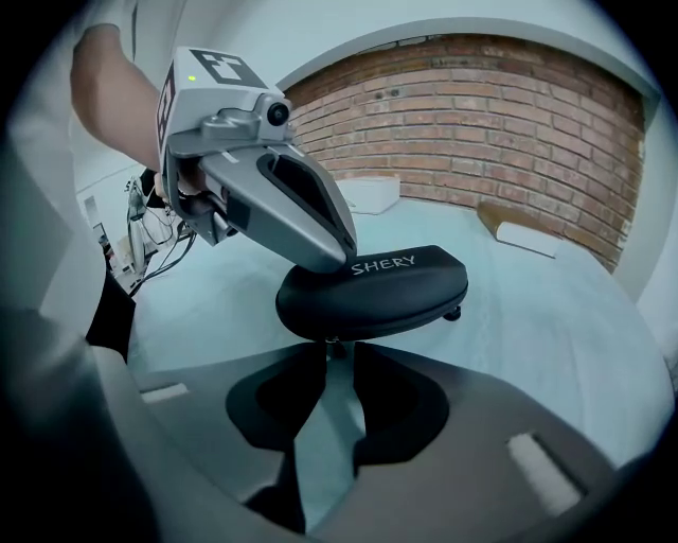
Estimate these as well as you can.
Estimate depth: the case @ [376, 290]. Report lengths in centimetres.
Looks like 9.9 cm.

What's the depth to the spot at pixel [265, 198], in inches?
Estimated at 3.1 in.

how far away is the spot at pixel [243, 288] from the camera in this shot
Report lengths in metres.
Estimated at 0.190 m.

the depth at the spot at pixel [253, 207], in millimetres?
Around 77 mm.

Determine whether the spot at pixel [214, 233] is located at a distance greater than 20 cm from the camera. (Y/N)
N

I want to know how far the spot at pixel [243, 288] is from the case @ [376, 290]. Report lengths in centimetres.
About 17.7 cm apart.

